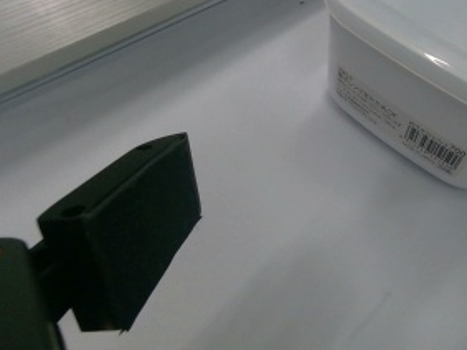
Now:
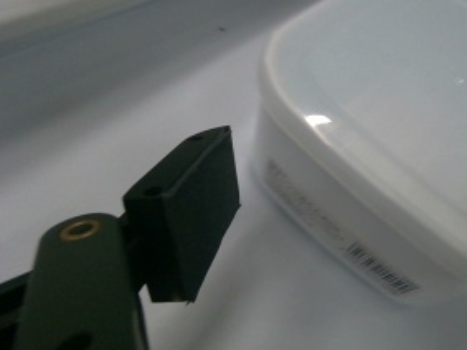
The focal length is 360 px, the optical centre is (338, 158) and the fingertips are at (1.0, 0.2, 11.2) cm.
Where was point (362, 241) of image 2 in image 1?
[414, 119]
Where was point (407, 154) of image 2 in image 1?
[447, 34]
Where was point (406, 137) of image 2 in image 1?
[446, 25]
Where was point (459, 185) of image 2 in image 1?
out of view
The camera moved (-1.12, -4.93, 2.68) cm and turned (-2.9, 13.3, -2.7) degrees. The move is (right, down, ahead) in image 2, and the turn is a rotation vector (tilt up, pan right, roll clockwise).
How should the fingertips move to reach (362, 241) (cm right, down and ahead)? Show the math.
Same point in image 1: (414, 119)
Lens distortion: small
With the camera's turn undone = (414, 119) rotated by (2.9, -13.3, 2.7) degrees = (332, 103)
Parallax in y = 103 - 241 = -138 px
Pixels from centre = 103 - 158 = -55 px
Depth = (focal length · move down - pixels from centre · move ahead) / parallax = (360 · (-4.93) - (-55) · 2.68) / (-138) = (-1774.8 - (-147.4)) / (-138) = -1627.4 / (-138) = 11.8 cm
Right of the camera = (x - centre x) · depth / focal length = (362 - 338) · 11.8 / 360 = 0.8 cm
Down from the camera = (y - centre y) · depth / focal length = (241 - 158) · 11.8 / 360 = 2.7 cm
Offset = (right, down, depth) - fingertips = (0.8, 2.7, 11.8) - (1.0, 0.2, 11.2) = (-0.2, 2.5, 0.6) cm
Between the fingers? no
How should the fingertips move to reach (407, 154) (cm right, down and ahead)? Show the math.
Same point in image 1: (447, 34)
Lens distortion: small
With the camera's turn undone = (447, 34) rotated by (2.9, -13.3, 2.7) degrees = (367, 22)
Parallax in y = 22 - 154 = -132 px
Pixels from centre = 22 - 158 = -136 px
Depth = (focal length · move down - pixels from centre · move ahead) / parallax = (360 · (-4.93) - (-136) · 2.68) / (-132) = (-1774.8 - (-364.48)) / (-132) = -1410.32 / (-132) = 10.7 cm
Right of the camera = (x - centre x) · depth / focal length = (407 - 338) · 10.7 / 360 = 2.1 cm
Down from the camera = (y - centre y) · depth / focal length = (154 - 158) · 10.7 / 360 = -0.1 cm
Offset = (right, down, depth) - fingertips = (2.1, -0.1, 10.7) - (1.0, 0.2, 11.2) = (1.1, -0.3, -0.5) cm
Between the fingers? yes
